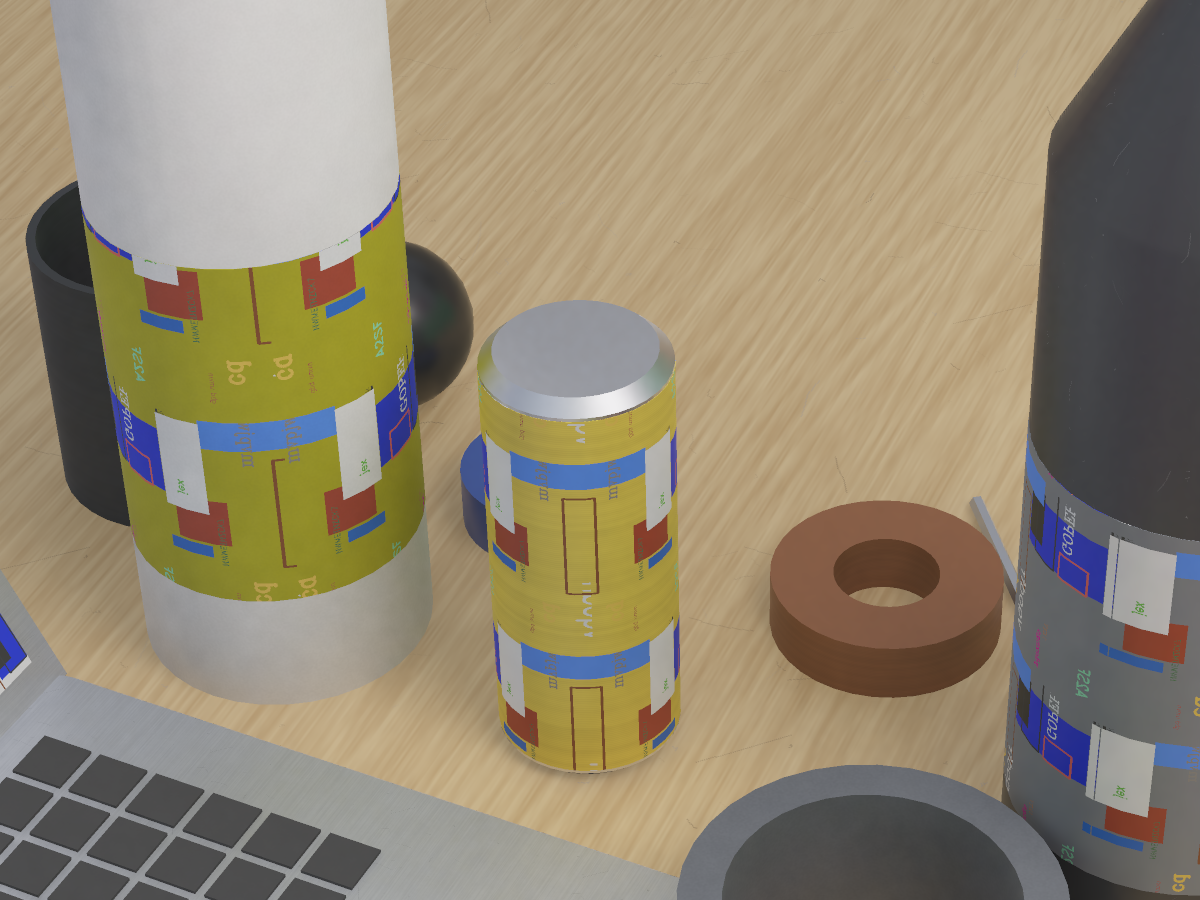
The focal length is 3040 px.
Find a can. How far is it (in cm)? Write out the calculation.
Position in the image: (582, 533)
Endpoints: (575, 300), (582, 773)
Apparent size = √((582 − 575)² + (773 − 300)²) = 473 px
Real size ≈ 13.9 cm
Depth = focal length × real size ÷ apparent size = 3040 × 13.9 ÷ 473 = 89.3 cm
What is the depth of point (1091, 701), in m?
0.748
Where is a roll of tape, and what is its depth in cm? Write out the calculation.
Position in the image: (880, 635)
Endpoints: (770, 599), (1002, 599)
Apparent size = 1002 − 770 = 232 px
Real size ≈ 6.9 cm
Depth = focal length × real size ÷ apparent size = 3040 × 6.9 ÷ 232 = 90.4 cm
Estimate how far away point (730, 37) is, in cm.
120.9
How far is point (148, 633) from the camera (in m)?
0.925
